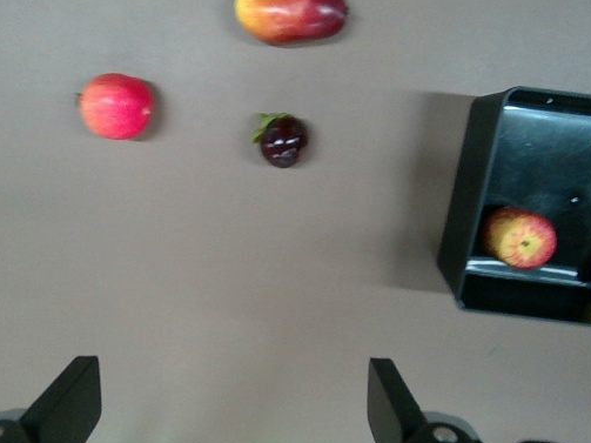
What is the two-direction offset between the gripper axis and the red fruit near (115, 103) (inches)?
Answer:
5.9 inches to the left; 5.8 inches up.
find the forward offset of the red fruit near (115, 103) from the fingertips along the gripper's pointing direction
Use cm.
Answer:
34.7 centimetres.
